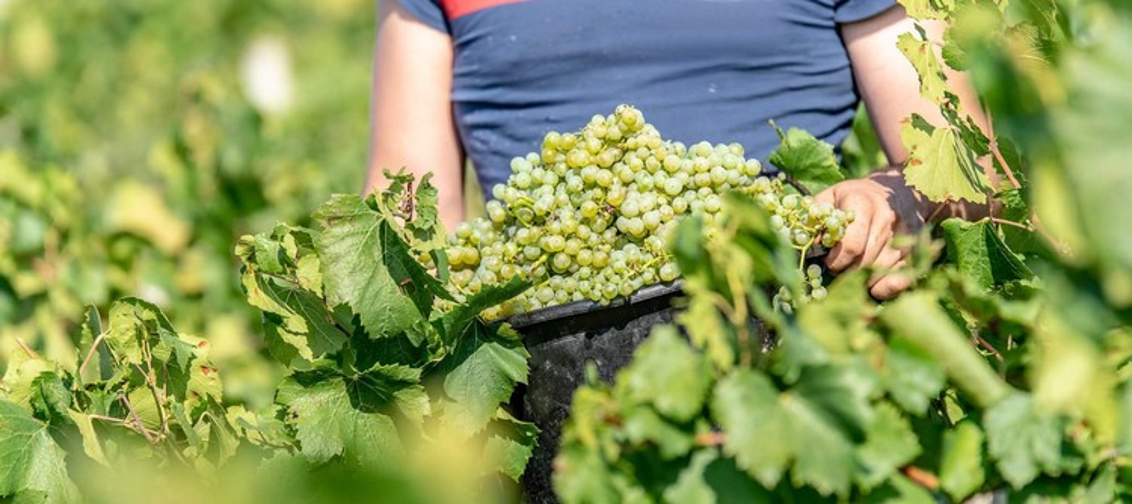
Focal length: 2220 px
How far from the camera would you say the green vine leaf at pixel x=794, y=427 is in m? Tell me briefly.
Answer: About 1.55 m.
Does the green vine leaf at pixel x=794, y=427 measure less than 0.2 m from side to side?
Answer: yes
